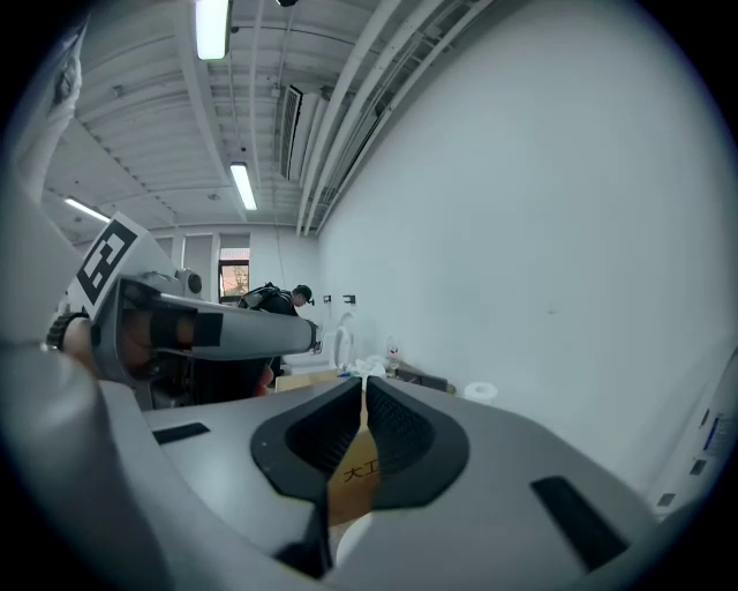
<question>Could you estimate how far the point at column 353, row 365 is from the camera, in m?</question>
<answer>1.034 m from the camera.</answer>
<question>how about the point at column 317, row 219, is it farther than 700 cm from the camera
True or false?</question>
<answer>false</answer>
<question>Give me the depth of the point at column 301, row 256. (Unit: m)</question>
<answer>The point at column 301, row 256 sits about 3.603 m away.</answer>
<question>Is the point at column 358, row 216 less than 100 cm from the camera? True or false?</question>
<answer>false</answer>
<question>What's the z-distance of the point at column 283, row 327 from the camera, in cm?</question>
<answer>I'd say 9.5 cm.</answer>
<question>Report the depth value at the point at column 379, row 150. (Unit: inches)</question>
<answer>The camera is 50.1 in from the point at column 379, row 150.</answer>
